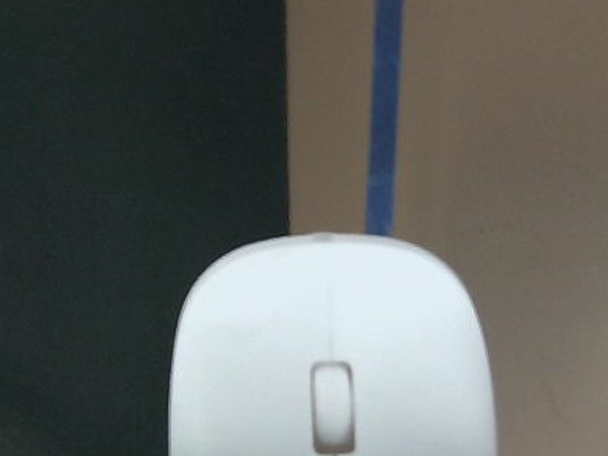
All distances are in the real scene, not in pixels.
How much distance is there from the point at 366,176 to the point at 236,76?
0.059m

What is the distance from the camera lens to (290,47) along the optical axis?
26.0cm

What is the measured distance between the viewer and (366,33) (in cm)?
26.2

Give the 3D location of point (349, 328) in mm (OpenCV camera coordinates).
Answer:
(8, 18, 130)

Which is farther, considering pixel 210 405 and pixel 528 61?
pixel 528 61

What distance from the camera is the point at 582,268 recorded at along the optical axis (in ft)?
0.905

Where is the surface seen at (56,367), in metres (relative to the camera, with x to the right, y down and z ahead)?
(-0.090, 0.050, 0.254)

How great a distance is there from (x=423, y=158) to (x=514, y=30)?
0.056 m

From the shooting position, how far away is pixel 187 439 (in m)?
0.127

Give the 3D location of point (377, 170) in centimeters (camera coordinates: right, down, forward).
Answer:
(2.7, -2.1, 26.5)

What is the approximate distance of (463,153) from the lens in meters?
0.268

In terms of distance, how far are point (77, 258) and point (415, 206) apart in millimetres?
124

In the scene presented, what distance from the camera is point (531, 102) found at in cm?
27.0

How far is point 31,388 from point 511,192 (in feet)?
0.624

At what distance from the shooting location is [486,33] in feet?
0.875

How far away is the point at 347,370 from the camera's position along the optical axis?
0.130m

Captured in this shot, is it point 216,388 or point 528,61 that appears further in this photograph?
point 528,61

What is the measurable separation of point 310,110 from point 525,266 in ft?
0.326

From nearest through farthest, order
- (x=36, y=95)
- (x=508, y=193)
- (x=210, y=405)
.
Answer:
(x=210, y=405) → (x=36, y=95) → (x=508, y=193)

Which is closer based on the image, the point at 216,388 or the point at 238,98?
the point at 216,388

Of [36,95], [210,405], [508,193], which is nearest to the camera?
[210,405]

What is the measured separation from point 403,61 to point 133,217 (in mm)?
112

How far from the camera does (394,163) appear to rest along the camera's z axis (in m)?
0.266
